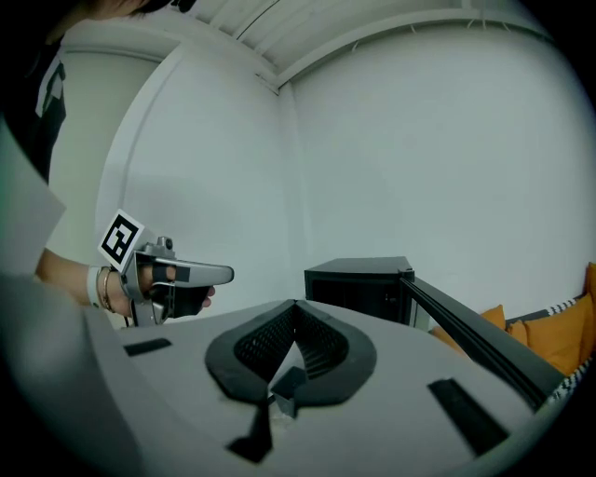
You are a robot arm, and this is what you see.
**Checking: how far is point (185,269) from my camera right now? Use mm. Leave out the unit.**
154

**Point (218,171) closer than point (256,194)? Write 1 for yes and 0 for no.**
1

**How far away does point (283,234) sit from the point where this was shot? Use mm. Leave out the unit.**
976

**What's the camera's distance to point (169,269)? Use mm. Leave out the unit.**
148

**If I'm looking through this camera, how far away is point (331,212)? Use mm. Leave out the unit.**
848

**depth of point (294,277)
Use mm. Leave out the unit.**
959

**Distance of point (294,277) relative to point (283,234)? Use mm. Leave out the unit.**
311

